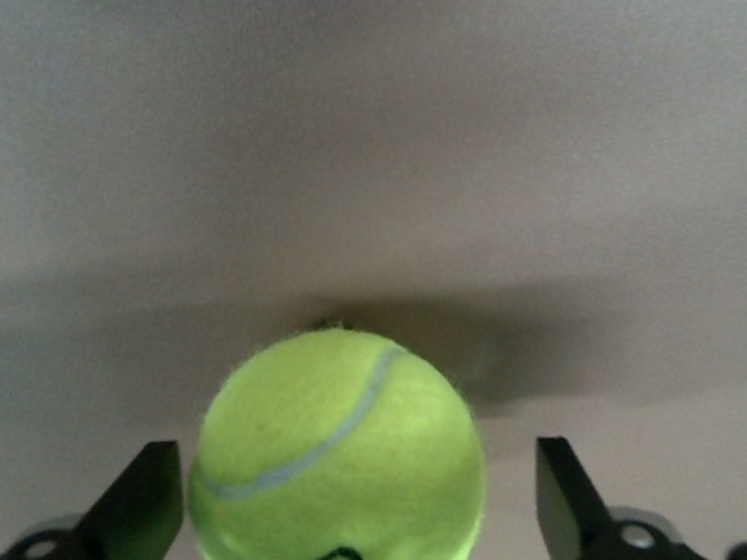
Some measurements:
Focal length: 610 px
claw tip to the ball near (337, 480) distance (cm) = 4.9
